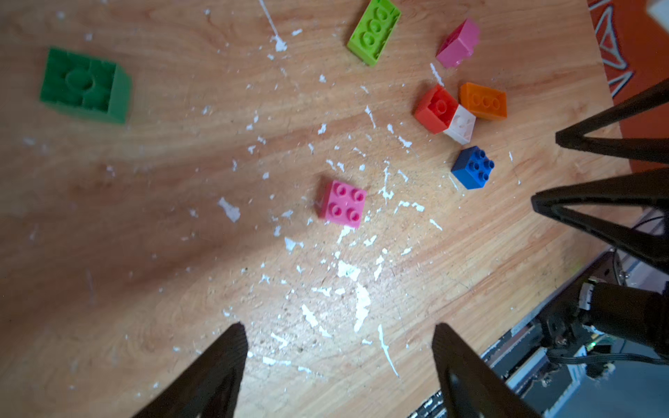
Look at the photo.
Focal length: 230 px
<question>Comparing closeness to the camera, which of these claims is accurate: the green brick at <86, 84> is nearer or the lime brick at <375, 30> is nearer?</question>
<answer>The green brick is nearer</answer>
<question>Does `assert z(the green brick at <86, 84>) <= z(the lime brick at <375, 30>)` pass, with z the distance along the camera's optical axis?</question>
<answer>Yes</answer>
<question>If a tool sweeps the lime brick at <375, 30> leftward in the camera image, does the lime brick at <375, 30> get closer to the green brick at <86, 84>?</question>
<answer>Yes</answer>
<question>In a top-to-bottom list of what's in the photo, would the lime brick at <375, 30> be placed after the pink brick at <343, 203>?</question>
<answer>No</answer>
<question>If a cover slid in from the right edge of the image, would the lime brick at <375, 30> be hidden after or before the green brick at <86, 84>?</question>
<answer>Before</answer>
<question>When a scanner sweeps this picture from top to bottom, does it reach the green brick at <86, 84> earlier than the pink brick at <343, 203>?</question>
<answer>Yes</answer>
